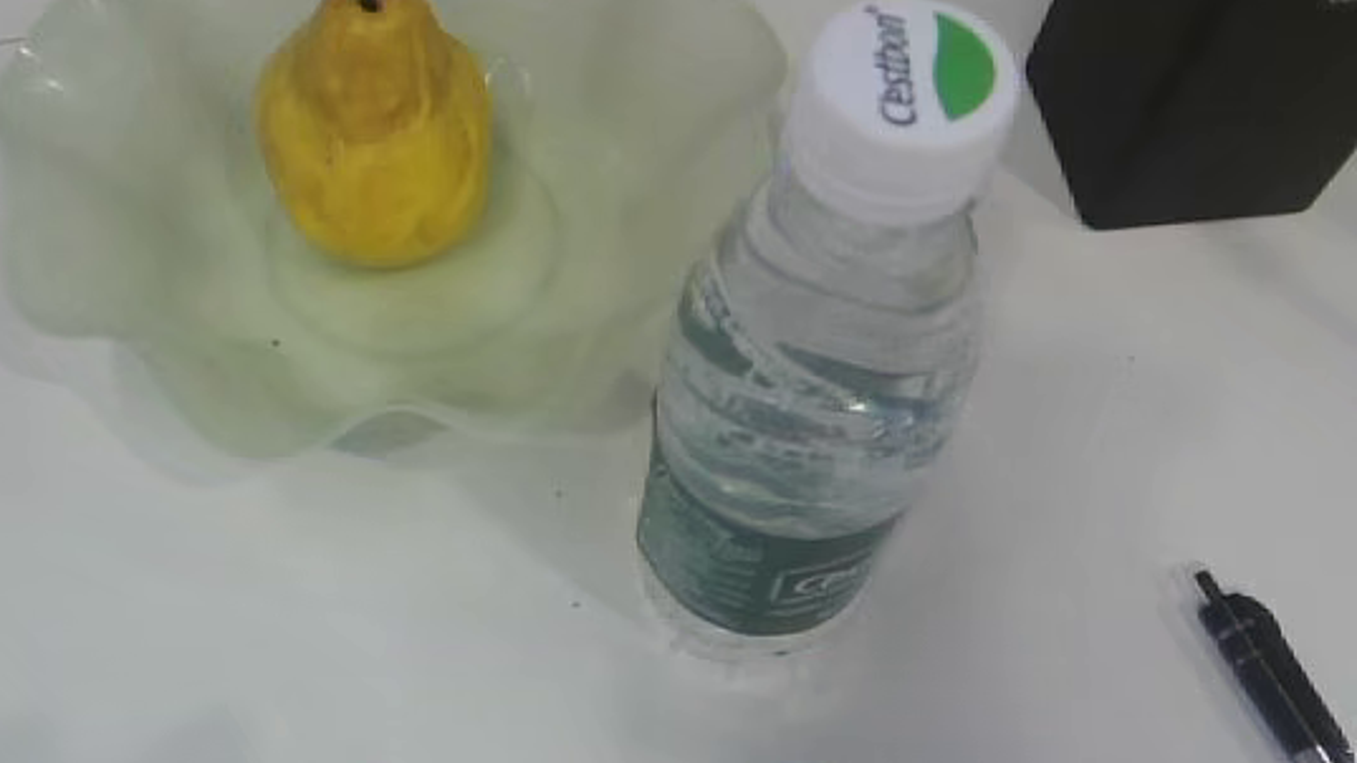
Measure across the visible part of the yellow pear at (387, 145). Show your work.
True size ~ 7.0 cm
Edge pixels: (294, 33), (464, 237)
Apparent size = sqrt((464 - 294)**2 + (237 - 33)**2) = 266 px
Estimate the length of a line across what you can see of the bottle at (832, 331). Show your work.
True size ~ 5.4 cm
Edge pixels: (691, 275), (965, 385)
Apparent size = sqrt((965 - 691)**2 + (385 - 275)**2) = 295 px
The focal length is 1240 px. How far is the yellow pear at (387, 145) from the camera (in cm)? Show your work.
Depth = focal length * true size / apparent size = 1240 * 7.0 / 266 = 32.6 cm
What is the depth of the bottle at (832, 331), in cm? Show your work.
Depth = focal length * true size / apparent size = 1240 * 5.4 / 295 = 22.7 cm
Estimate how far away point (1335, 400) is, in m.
0.362
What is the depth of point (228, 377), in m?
0.343
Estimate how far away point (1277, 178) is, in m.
0.376
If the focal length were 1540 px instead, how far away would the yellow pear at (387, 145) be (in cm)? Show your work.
Depth = focal length * true size / apparent size = 1540 * 7.0 / 266 = 40.5 cm
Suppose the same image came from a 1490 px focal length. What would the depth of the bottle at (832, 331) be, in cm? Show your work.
Depth = focal length * true size / apparent size = 1490 * 5.4 / 295 = 27.3 cm
